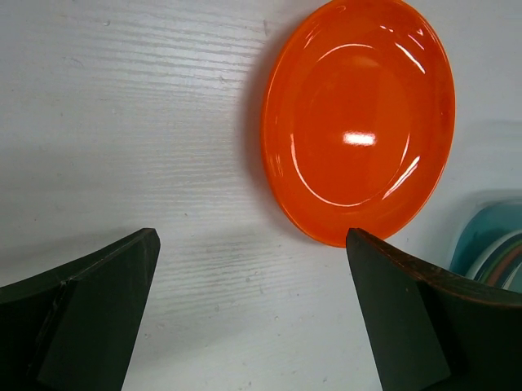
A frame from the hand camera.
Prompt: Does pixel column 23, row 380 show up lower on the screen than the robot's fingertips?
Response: yes

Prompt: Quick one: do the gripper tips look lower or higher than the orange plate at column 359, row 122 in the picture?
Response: lower

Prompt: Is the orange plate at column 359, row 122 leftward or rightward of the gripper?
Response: right

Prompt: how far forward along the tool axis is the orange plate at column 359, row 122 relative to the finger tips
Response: roughly 8.2 cm

